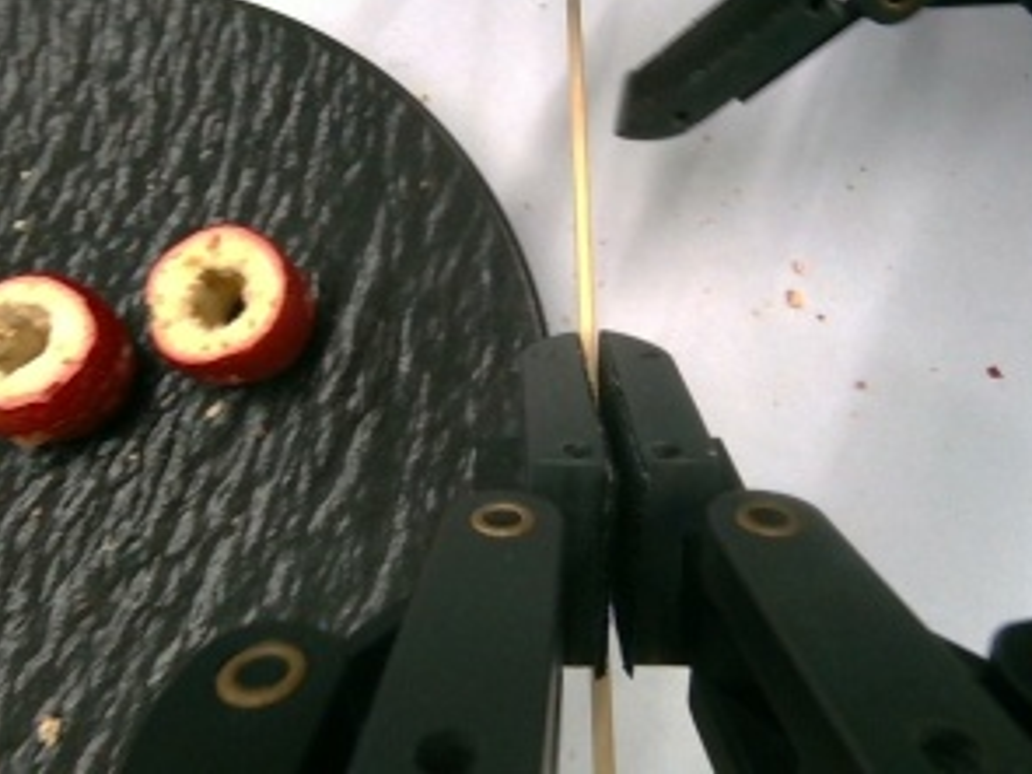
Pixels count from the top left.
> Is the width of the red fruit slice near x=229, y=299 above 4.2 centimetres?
No.
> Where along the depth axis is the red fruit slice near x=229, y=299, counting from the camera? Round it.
0.14 metres.
